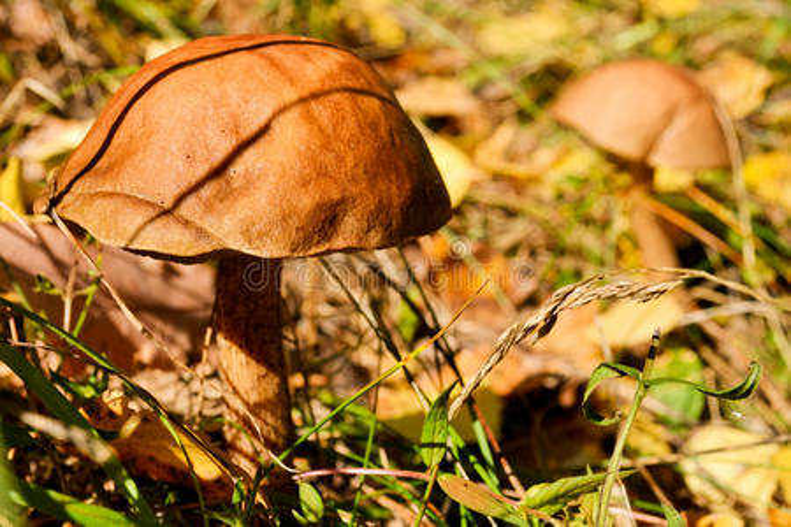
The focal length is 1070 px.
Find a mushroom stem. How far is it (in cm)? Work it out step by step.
Pixel: (252, 350)
Edge pixels: (243, 255), (259, 448)
Size in pixels = √((259 - 243)² + (448 - 255)²) = 194 px
True size ≈ 5.0 cm
Distance = focal length · true size / size in pixels = 1070 · 5.0 / 194 = 27.6 cm
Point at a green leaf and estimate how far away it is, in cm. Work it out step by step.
Pixel: (719, 394)
Edge pixels: (647, 385), (756, 385)
Size in pixels = 756 - 647 = 109 px
True size ≈ 2.2 cm
Distance = focal length · true size / size in pixels = 1070 · 2.2 / 109 = 21.6 cm
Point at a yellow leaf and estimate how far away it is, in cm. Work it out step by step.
Pixel: (155, 447)
Edge pixels: (95, 408), (225, 490)
Size in pixels = √((225 - 95)² + (490 - 408)²) = 154 px
True size ≈ 3.8 cm
Distance = focal length · true size / size in pixels = 1070 · 3.8 / 154 = 26.4 cm
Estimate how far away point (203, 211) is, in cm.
22.5
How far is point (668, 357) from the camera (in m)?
0.390
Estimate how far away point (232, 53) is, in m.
0.241
